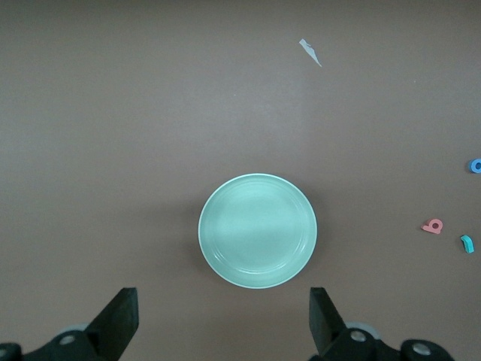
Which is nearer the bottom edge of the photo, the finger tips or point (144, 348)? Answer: point (144, 348)
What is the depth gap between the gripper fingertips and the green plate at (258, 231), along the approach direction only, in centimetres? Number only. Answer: 33.5
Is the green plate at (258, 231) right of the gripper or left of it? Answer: right
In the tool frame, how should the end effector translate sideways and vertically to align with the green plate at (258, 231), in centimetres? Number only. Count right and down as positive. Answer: [3.6, 4.9]
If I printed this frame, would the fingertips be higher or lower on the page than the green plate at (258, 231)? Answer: lower
